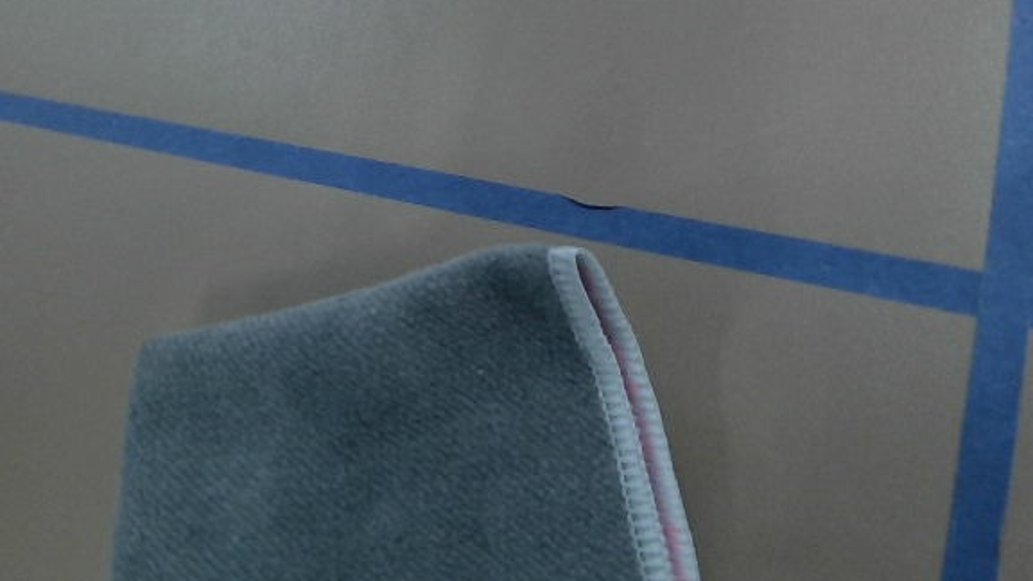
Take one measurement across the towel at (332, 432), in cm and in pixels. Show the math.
True size ≈ 13.1 cm
Opposite edges: (128, 432), (662, 432)
Apparent size = 662 - 128 = 534 px
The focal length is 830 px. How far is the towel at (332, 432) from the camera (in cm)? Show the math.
Depth = focal length × true size / apparent size = 830 × 13.1 / 534 = 20.4 cm
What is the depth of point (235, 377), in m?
0.20
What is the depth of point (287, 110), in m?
0.25
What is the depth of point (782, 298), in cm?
19.2
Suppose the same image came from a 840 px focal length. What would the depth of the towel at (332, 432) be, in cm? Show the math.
Depth = focal length × true size / apparent size = 840 × 13.1 / 534 = 20.6 cm
